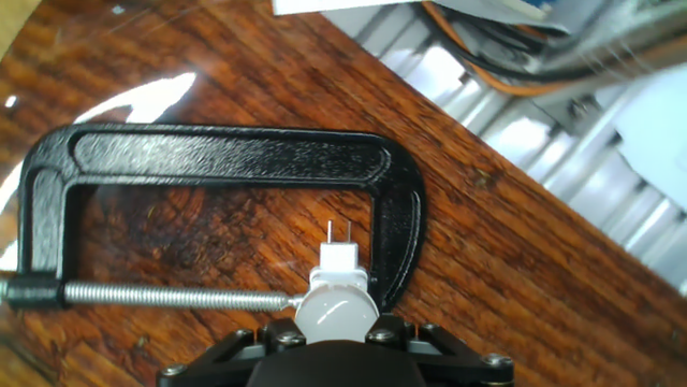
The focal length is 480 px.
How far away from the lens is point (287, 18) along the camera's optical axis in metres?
0.368

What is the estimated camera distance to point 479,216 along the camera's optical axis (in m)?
0.375

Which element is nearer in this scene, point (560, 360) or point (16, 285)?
point (16, 285)

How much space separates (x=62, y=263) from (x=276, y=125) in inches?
7.22

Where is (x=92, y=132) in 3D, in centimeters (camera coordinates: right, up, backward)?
(-18.7, 4.1, -35.9)

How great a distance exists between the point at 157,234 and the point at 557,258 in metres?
0.308

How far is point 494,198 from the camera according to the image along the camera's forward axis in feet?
1.229

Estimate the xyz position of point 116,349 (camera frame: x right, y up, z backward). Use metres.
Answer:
(-0.176, -0.123, -0.373)

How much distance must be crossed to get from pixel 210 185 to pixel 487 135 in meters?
0.214

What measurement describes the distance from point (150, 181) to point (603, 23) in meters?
0.308

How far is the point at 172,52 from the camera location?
14.42 inches

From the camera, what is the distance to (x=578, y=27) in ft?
1.200

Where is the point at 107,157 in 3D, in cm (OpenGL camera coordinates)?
(-17.5, 2.3, -35.8)

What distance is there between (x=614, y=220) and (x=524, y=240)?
0.072 meters

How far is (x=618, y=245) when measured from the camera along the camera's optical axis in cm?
37.7

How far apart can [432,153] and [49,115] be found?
28.9 centimetres

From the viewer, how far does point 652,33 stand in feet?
0.692

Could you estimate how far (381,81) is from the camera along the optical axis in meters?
0.370

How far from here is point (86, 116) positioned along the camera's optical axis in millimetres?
366
